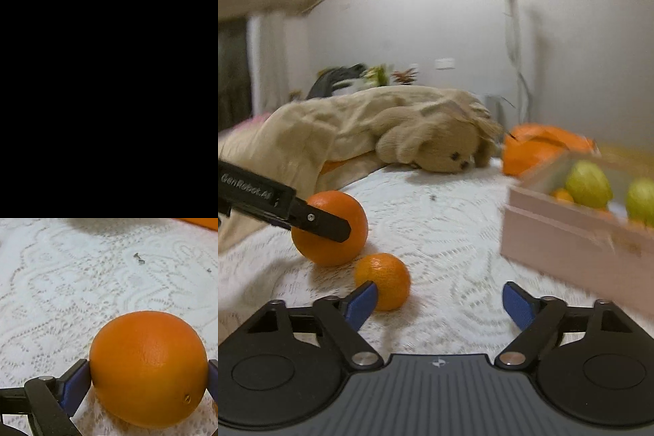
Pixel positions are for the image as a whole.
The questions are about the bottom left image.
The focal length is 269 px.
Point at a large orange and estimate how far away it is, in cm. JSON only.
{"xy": [147, 368], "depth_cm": 11.8}
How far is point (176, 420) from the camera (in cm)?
12.5
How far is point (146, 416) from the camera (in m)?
0.120
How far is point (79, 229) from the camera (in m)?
0.306
